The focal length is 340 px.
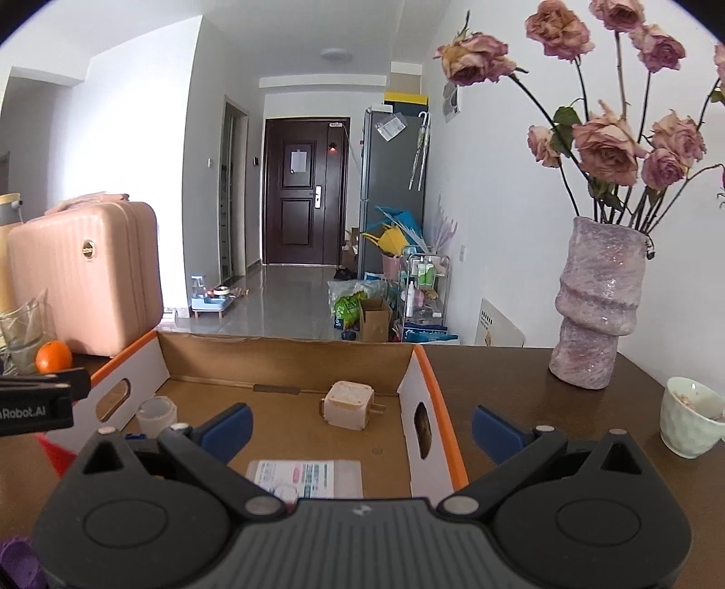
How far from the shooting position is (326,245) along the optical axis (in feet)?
15.132

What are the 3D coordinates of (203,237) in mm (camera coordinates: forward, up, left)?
(2838, 846, 1499)

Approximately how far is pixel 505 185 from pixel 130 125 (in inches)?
114.78

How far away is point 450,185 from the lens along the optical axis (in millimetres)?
1974

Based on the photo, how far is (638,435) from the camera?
1.011ft

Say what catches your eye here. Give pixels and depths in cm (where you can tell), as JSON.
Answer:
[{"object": "flat white packet", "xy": [306, 478], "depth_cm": 21.4}, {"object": "open cardboard box", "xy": [281, 363], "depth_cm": 38.4}, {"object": "cream plug adapter", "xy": [349, 404], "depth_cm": 32.5}, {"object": "pale cup", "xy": [691, 424]}, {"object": "clear tape roll", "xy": [157, 415]}]

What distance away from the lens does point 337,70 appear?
3.336m

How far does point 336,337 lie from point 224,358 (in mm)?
2144

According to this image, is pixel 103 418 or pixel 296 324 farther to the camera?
pixel 296 324

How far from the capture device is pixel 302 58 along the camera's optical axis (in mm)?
2942

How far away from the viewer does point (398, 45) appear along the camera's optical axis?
93.52 inches

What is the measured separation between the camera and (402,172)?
106.54 inches

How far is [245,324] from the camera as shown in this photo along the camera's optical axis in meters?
2.679

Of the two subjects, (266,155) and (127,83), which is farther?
(266,155)

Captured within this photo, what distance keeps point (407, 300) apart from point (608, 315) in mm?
1643

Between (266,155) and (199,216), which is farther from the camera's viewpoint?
(266,155)

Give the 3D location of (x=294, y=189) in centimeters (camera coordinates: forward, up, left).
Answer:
(431.1, 190.3, 95.2)

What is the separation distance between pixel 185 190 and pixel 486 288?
2.404m
